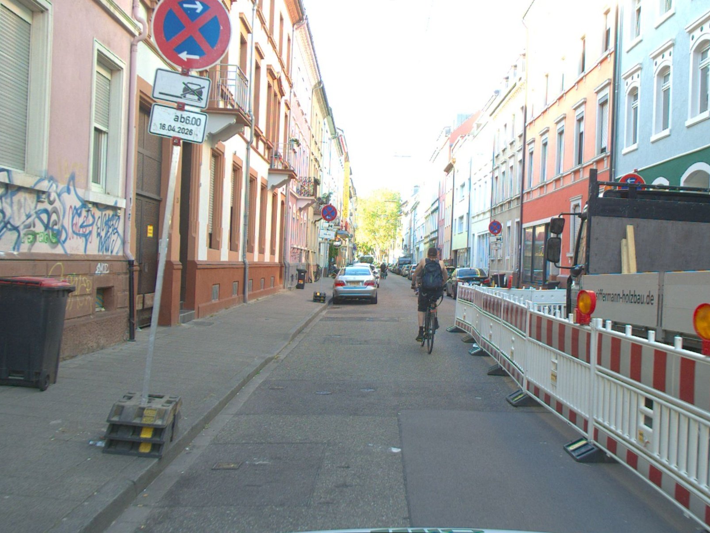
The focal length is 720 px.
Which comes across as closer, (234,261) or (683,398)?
(683,398)

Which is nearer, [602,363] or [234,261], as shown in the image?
[602,363]

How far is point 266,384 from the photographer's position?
29.6 ft

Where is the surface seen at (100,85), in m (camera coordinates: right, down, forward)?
(-3.66, -2.48, 10.50)

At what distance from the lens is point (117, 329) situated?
1079 cm

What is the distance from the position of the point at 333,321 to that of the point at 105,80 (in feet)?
31.7

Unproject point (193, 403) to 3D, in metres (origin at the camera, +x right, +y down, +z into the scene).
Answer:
(-1.57, 1.27, 7.06)

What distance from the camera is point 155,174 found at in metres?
13.4

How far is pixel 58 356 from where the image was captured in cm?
739

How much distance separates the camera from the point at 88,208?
9.76 m

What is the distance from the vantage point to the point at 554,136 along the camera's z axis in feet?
105

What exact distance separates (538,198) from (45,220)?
95.3 feet

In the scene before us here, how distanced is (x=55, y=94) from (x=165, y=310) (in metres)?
5.99

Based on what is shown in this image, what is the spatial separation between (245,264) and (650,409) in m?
17.6

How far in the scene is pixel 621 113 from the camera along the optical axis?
76.3ft

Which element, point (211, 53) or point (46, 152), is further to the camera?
point (46, 152)

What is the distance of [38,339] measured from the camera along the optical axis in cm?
711

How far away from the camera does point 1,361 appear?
22.7 ft

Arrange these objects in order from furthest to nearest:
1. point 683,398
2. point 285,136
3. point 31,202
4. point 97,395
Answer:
point 285,136
point 31,202
point 97,395
point 683,398

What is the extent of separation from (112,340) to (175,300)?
352 cm

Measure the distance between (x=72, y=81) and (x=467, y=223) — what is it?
171 ft

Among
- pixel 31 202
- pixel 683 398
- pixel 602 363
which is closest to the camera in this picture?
pixel 683 398

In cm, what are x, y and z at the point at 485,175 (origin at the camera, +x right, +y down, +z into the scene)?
(930, -621, 5066)
